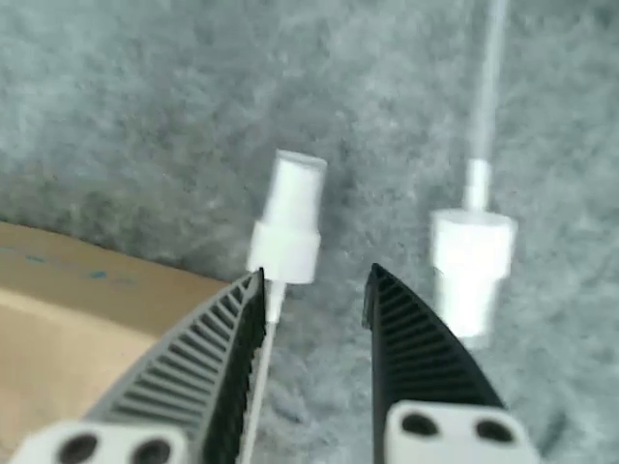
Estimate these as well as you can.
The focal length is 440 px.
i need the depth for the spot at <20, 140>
about 16.5 cm

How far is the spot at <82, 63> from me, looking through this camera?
about 15.4 cm

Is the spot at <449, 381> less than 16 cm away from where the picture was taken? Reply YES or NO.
YES

